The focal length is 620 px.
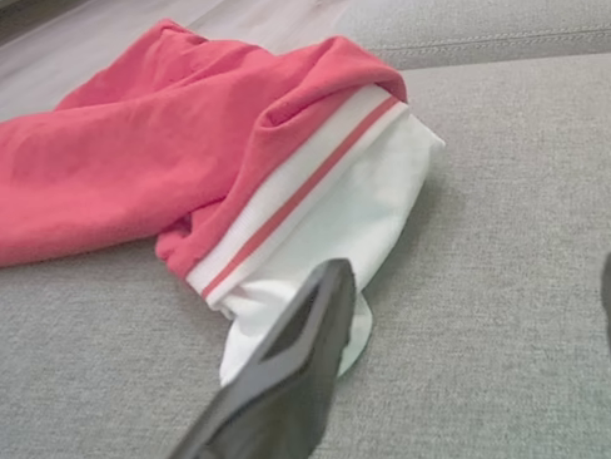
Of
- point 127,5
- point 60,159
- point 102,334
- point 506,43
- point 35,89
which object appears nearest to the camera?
point 102,334

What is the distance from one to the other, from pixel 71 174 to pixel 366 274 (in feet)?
0.58

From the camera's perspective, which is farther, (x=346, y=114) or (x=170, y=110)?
(x=170, y=110)

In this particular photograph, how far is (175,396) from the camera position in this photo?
0.700ft

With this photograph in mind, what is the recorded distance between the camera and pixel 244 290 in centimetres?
21.0

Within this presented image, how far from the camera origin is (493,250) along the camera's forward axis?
0.22 metres

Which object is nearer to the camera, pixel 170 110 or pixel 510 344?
pixel 510 344

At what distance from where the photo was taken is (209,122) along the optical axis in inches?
10.25

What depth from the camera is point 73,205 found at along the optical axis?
299 millimetres

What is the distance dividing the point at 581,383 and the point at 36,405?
0.18 m

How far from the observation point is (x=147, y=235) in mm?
270

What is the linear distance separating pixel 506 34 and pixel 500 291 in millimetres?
410

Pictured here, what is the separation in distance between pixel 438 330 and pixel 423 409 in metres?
0.03

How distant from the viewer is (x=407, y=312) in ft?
0.68

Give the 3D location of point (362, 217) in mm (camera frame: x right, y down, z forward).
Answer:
(20, -4, 220)

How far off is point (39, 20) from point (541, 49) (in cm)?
264.3

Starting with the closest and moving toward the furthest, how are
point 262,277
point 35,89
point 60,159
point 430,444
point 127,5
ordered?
point 430,444 → point 262,277 → point 60,159 → point 35,89 → point 127,5

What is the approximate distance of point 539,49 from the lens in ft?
1.74

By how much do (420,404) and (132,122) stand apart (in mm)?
185

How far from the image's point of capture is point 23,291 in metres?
0.29

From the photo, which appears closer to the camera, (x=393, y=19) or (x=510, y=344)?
(x=510, y=344)

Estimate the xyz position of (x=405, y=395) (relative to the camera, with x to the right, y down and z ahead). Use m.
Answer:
(0.029, 0.050, 0.183)

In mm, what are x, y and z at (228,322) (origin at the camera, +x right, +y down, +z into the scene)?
(-26, 33, 231)
